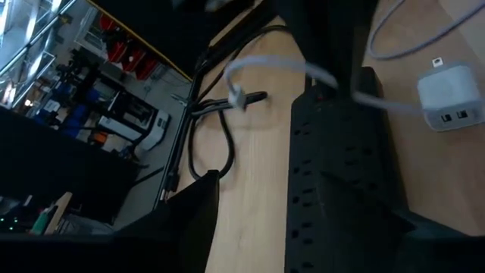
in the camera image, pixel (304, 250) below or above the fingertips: Below
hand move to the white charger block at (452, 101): Right by 13.4 cm, up by 2.2 cm, forward by 7.2 cm
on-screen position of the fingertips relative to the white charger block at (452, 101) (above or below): Below
